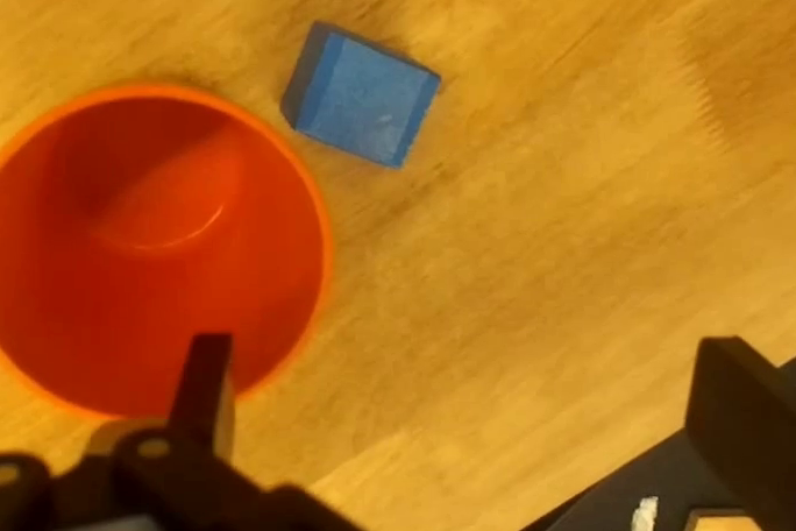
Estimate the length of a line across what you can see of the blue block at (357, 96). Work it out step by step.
Actual size: about 3.0 cm
Opposite edges: (334, 148), (380, 46)
Size in pixels = sqrt((380 - 334)^2 + (148 - 46)^2) = 112 px
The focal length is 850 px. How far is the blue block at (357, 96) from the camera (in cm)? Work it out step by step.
Depth = focal length * actual size / size in pixels = 850 * 3.0 / 112 = 22.8 cm
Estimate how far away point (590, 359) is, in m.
0.31
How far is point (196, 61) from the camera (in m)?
0.25
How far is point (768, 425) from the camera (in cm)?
13.5
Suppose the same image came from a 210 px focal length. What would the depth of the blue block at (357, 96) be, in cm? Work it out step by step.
Depth = focal length * actual size / size in pixels = 210 * 3.0 / 112 = 5.6 cm
